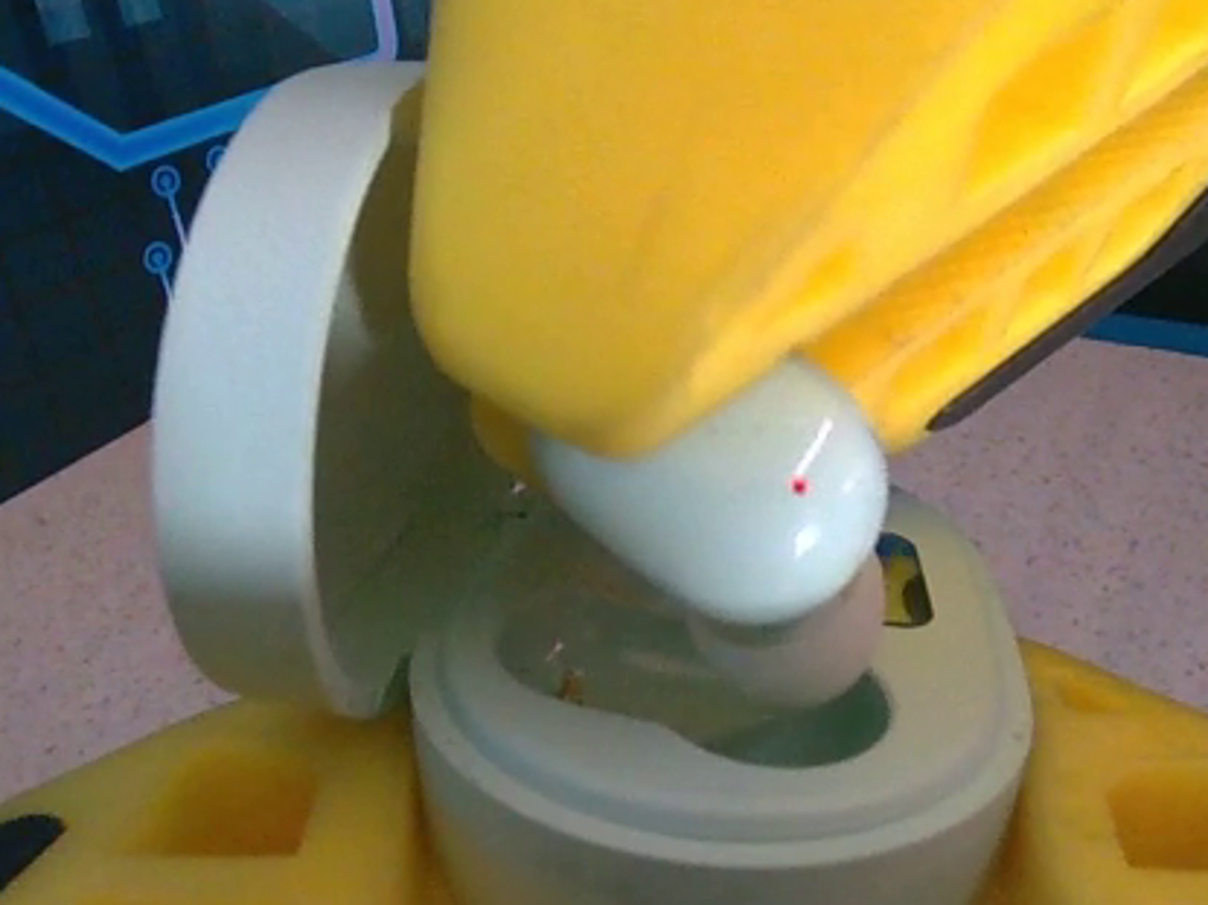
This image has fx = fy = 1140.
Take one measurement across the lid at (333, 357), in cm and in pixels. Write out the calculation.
Real size ≈ 3.5 cm
Edge pixels: (333, 68), (333, 708)
Apparent size = 708 - 68 = 640 px
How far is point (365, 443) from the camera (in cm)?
6.3
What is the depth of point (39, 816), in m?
0.060
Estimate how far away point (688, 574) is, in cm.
5.6
